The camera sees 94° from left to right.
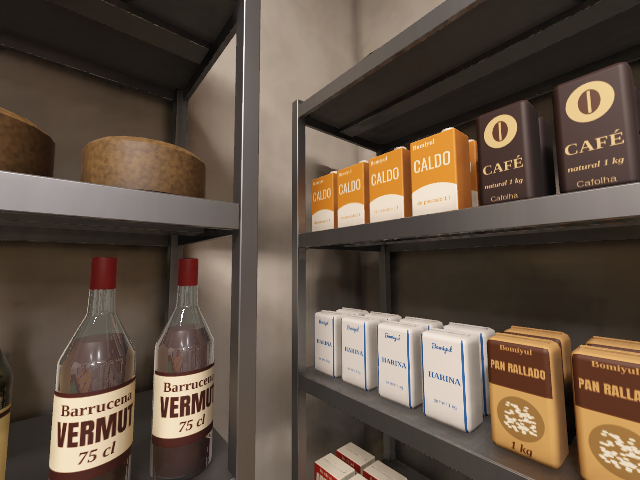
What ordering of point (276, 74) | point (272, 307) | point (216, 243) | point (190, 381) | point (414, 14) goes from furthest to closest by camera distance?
point (414, 14) > point (276, 74) > point (272, 307) > point (216, 243) > point (190, 381)

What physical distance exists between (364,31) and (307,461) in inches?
65.81

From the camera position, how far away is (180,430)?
399 mm

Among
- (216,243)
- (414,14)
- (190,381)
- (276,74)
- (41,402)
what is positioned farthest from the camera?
(414,14)

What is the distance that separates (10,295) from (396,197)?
79.2cm

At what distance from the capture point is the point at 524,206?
0.422 metres

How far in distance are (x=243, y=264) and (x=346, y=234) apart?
1.035ft

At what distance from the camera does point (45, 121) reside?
0.629 metres

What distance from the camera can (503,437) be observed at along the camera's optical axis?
0.459m

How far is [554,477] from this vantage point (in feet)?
1.320

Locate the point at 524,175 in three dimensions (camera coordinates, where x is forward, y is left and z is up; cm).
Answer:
(46.0, -31.6, 10.0)

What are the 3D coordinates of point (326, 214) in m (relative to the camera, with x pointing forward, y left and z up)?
(0.812, -0.018, 0.070)

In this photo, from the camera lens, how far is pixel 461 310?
0.902 m

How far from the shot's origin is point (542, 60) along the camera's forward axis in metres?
0.675

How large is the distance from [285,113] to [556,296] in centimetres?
95.7

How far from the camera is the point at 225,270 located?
0.856 m

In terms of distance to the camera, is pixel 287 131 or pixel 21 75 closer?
pixel 21 75

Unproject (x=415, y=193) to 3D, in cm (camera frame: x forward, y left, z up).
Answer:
(60.0, -19.2, 9.4)

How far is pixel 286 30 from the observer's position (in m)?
1.065

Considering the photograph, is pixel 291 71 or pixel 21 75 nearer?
pixel 21 75

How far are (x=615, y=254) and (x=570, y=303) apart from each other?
14.1 cm

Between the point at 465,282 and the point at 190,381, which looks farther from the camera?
the point at 465,282

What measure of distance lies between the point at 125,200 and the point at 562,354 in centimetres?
67.1
